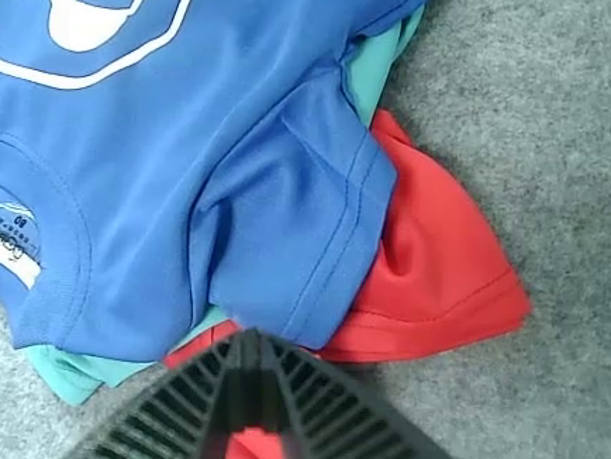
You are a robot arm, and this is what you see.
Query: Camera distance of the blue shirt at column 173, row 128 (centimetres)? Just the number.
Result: 25
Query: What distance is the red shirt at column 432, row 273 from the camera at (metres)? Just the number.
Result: 0.24
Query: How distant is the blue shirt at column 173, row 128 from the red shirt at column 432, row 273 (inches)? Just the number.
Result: 5
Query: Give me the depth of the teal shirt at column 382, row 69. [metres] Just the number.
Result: 0.25
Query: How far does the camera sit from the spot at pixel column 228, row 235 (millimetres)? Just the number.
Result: 241
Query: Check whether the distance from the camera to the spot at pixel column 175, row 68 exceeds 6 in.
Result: Yes
